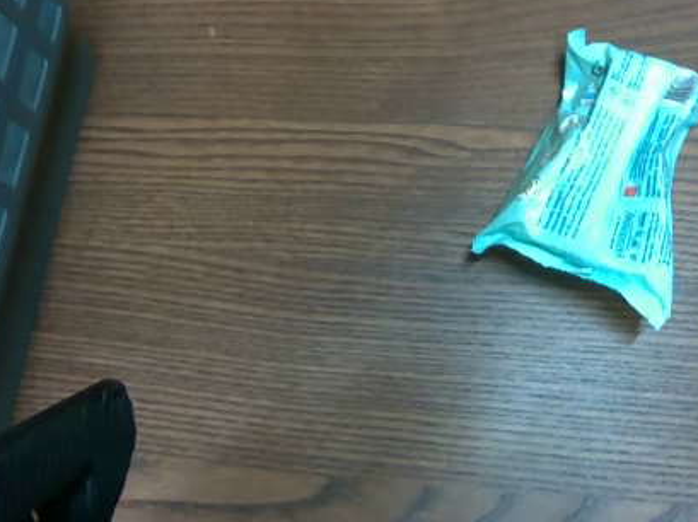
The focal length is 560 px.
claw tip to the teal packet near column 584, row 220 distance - 5.7 inches
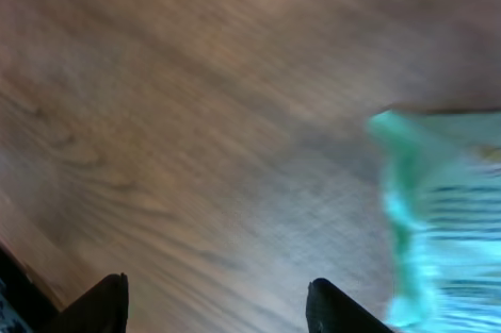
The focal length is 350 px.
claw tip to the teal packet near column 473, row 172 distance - 3.9 inches
